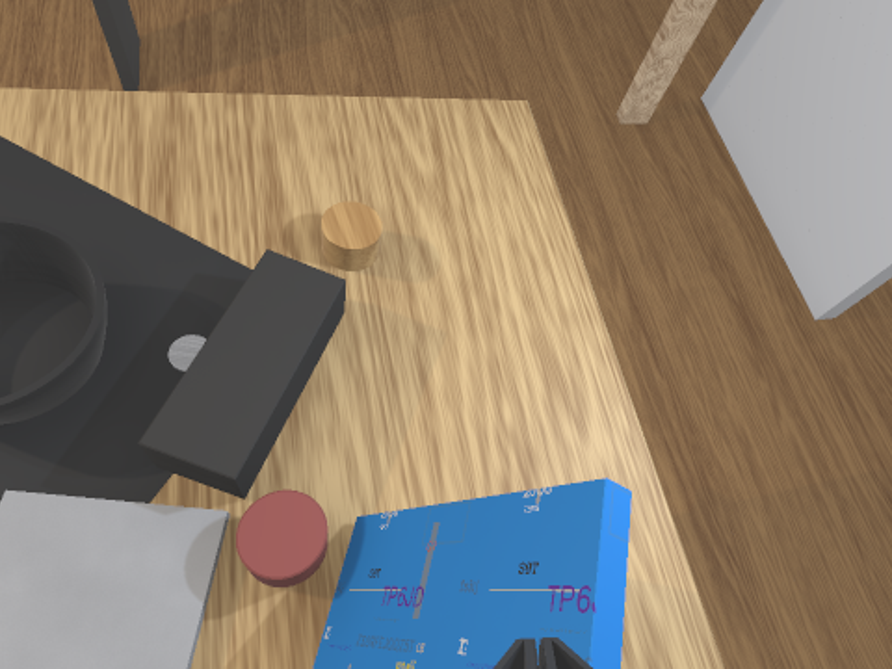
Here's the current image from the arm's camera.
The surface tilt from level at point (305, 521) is 0°.
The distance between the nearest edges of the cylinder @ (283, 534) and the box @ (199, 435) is 1.2 cm.
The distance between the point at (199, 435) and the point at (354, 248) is 15.0 cm.
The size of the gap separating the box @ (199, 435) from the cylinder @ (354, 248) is 3.0 cm.
